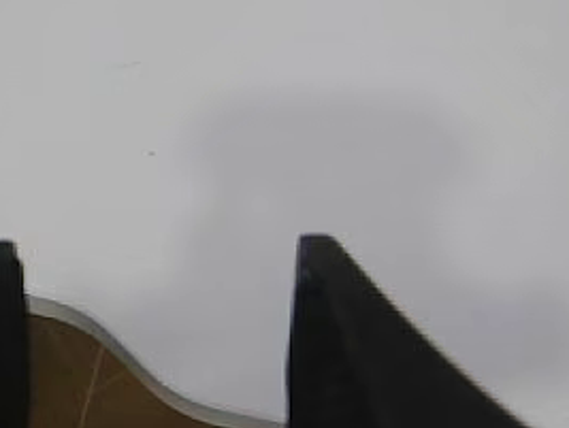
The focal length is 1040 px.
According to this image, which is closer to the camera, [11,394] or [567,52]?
[11,394]

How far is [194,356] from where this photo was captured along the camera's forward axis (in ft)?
1.198

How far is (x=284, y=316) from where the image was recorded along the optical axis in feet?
1.229

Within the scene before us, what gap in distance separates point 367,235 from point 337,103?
0.194 feet

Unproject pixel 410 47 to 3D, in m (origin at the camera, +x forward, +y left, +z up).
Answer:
(0.434, -0.052, 0.068)

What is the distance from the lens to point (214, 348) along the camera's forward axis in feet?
1.205

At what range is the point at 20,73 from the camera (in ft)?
1.368

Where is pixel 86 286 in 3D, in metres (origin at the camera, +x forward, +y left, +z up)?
(0.375, 0.071, -0.026)

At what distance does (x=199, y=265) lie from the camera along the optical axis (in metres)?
0.382

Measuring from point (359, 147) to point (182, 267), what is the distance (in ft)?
0.277

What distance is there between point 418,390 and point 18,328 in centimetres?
4.2

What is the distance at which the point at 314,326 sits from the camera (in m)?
0.102

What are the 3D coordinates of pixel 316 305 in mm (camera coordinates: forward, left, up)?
(103, -3, -9)

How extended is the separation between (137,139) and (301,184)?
6.6 centimetres

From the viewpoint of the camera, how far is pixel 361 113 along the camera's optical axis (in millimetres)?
417

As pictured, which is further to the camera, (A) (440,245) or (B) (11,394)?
(A) (440,245)

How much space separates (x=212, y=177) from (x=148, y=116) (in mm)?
38

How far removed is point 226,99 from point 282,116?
0.076 ft

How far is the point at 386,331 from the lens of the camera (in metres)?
0.098

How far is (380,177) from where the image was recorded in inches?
15.89

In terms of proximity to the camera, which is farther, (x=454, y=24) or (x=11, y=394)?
(x=454, y=24)
